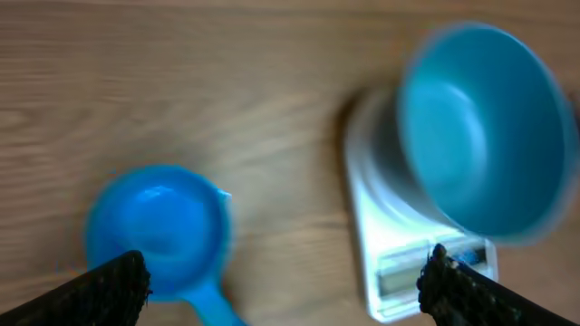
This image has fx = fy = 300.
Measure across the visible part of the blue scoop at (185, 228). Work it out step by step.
Real size ≈ 8.3 cm
Opposite edges: (153, 300), (207, 181)
Size in the image = sqrt((207 - 153)^2 + (300 - 181)^2) = 131 px
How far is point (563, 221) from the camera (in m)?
0.374
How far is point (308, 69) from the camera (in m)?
0.293
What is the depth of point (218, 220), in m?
0.221
